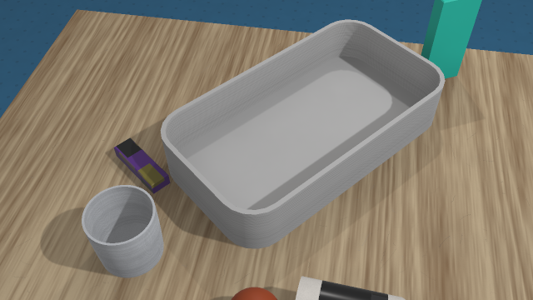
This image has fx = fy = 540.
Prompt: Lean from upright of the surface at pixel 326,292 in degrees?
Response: 77

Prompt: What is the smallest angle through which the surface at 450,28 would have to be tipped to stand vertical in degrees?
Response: 0

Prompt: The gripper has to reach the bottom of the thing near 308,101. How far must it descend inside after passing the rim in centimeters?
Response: 4.5

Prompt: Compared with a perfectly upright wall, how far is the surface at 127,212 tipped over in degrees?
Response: 2

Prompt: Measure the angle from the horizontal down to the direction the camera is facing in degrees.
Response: 49

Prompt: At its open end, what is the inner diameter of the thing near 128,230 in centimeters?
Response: 5.0

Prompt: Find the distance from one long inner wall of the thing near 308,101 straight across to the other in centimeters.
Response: 12.9

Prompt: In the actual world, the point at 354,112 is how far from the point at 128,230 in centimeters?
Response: 24.1

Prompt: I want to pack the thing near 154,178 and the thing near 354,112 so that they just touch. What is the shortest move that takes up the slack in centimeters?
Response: 0.4

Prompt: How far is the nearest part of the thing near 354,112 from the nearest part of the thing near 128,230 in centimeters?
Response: 3.8

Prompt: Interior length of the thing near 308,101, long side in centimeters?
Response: 24.1

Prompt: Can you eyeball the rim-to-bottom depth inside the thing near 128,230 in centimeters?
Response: 4.8

